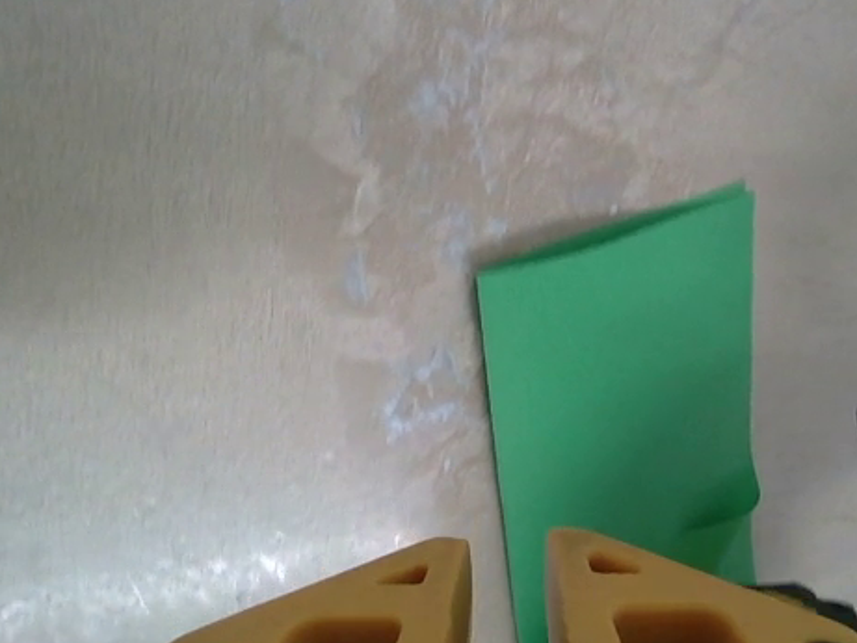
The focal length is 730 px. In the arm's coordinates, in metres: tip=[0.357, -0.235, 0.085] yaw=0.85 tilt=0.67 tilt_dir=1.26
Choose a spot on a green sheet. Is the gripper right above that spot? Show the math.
Green sheet: at (618, 329)
Where the gripper would land: (310, 413)
Offset right in the picture ≈ 0.084 m
Offset up in the picture ≈ 0.006 m
Picture right, in the arm's axes = (cos(yaw), sin(yaw)) = (cos(0.85), sin(0.85)) = (0.660, 0.751)
Picture up, in the arm's axes = (-sin(yaw), cos(yaw)) = (-0.751, 0.660)
Move = offset right · picture right + offset up · picture up = 0.084 · (0.660, 0.751) + 0.006 · (-0.751, 0.660) = (0.051, 0.067) m
Goal = tip + move = (0.357, -0.235) + (0.051, 0.067) = (0.408, -0.168) m
Length of the move = √(0.051² + 0.067²) = 0.084 m
Lined up (within 0.02 m)? 0.084 ≥ 0.02, so no
